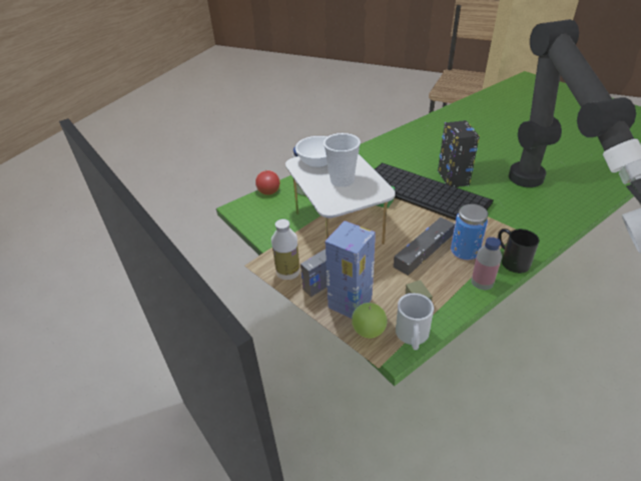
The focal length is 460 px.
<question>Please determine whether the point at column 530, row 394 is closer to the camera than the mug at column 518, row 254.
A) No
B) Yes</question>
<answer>A)</answer>
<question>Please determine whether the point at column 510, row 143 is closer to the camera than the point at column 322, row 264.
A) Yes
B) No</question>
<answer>B)</answer>
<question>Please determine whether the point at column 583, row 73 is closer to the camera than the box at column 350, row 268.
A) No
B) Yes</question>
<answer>A)</answer>
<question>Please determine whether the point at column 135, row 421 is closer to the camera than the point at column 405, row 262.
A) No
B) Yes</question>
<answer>A)</answer>
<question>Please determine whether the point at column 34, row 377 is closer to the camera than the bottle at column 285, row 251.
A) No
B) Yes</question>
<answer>A)</answer>
